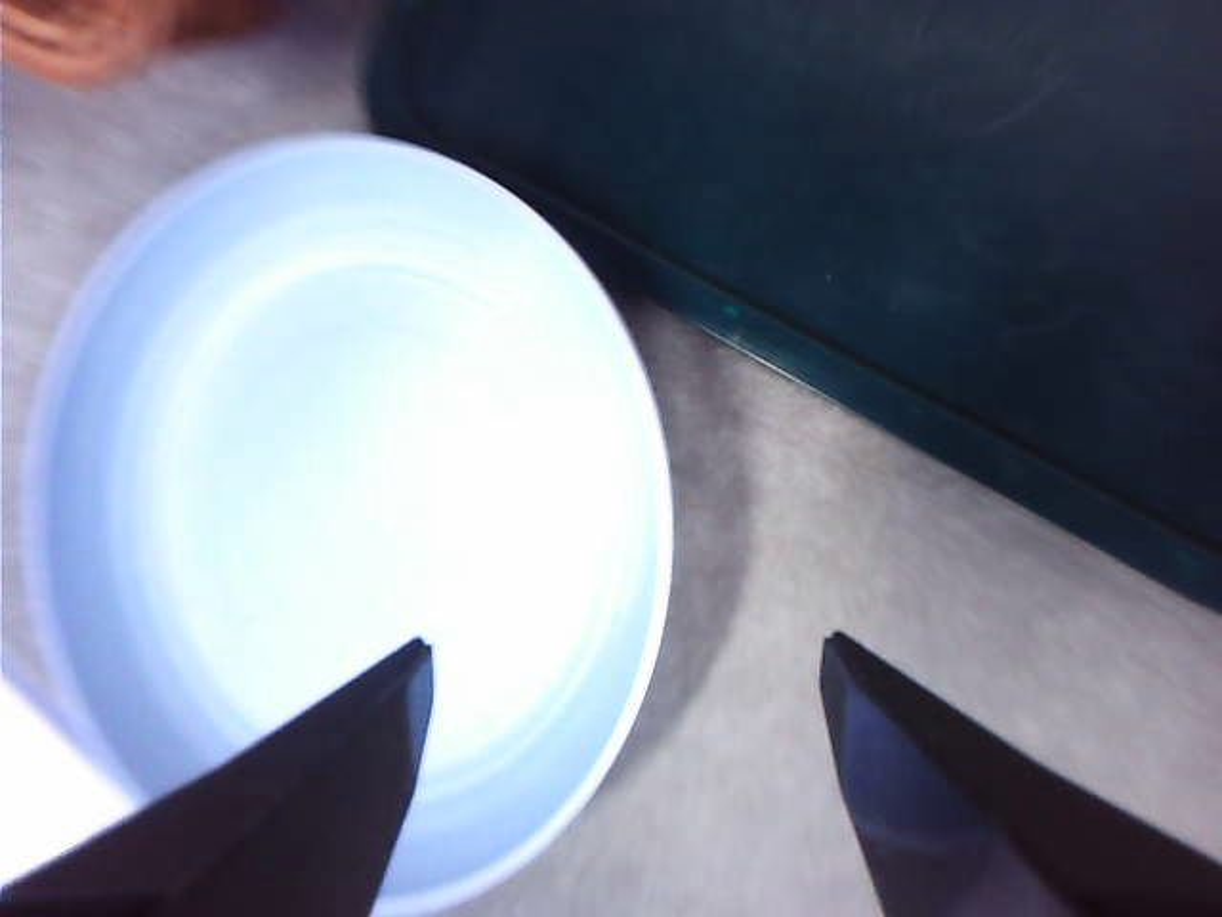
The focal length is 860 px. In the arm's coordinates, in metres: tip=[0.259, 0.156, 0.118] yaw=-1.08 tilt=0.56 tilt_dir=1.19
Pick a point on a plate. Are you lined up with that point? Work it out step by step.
Plate: at (346, 419)
Going straight down, the gripper lands at: (771, 596)
Gap right in the image ~ -0.125 m
Gap up in the image ~ 0.046 m
Image right, in the arm's axes = (cos(yaw), sin(yaw)) = (cos(-1.08), sin(-1.08)) = (0.471, -0.882)
Image up, in the arm's axes = (-sin(yaw), cos(yaw)) = (0.882, 0.471)
Move = gap right * image right + gap up * image up = -0.125 * (0.471, -0.882) + 0.046 * (0.882, 0.471) = (-0.018, 0.132) m
Target = tip + move = (0.259, 0.156) + (-0.018, 0.132) = (0.241, 0.288) m
Length of the move = sqrt((-0.018)**2 + 0.132**2) = 0.133 m
Lined up (within 0.02 m)? 0.133 >= 0.02, so no
